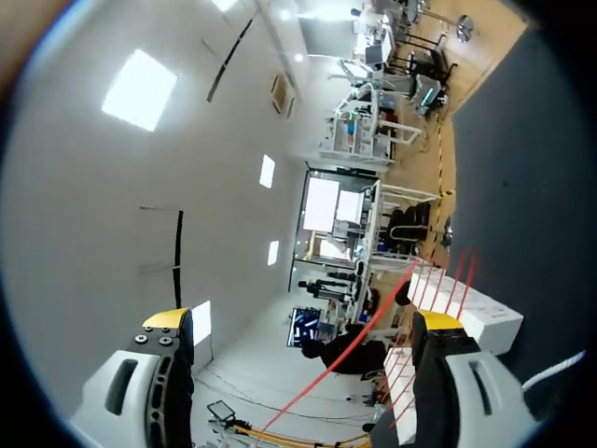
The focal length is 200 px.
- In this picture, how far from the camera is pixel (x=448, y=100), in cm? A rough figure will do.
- It's roughly 135cm from the lens.
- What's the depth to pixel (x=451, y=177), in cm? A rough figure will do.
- 150cm, roughly.
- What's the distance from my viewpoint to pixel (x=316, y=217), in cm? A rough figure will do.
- It's 230cm away.
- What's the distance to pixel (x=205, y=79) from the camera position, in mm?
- Looks like 1509mm.
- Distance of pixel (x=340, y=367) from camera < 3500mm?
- Yes
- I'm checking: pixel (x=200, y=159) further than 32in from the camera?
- Yes
